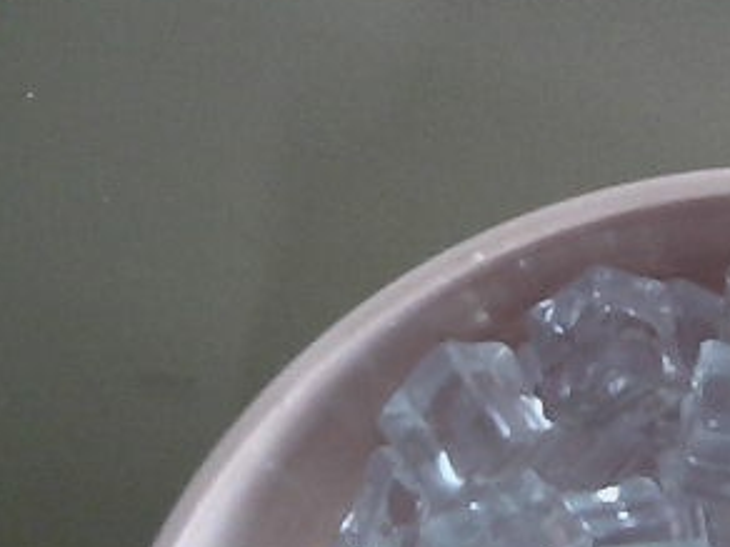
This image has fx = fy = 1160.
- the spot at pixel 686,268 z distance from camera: 7.9 inches
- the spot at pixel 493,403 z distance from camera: 8.3 inches
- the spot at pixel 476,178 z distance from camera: 10.3 inches
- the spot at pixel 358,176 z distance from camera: 10.4 inches
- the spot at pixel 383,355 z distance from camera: 7.3 inches
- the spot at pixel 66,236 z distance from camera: 10.8 inches
